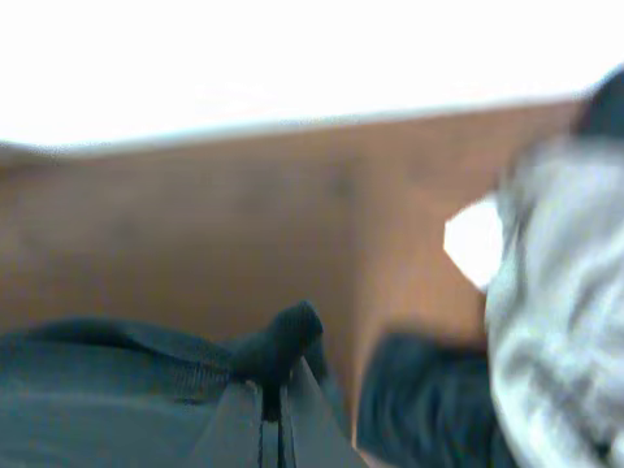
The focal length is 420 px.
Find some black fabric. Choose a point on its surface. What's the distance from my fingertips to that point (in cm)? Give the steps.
Where the fingertips would meet: pixel (273, 387), depth: about 9.5 cm
Black fabric: pixel (427, 424), depth: about 31.9 cm
Ahead = object depth - fingertip depth = 31.9 - 9.5 = 22.4 cm
Right of the fingertips: about 11.6 cm
Down from the fingertips: about 11.1 cm
Total distance = sqrt(ahead^2 + right^2 + down^2) = sqrt(22.4^2 + 11.6^2 + 11.1^2) = 27.6 cm
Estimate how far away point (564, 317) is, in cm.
29.5
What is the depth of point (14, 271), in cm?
42.8
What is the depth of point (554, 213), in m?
0.329
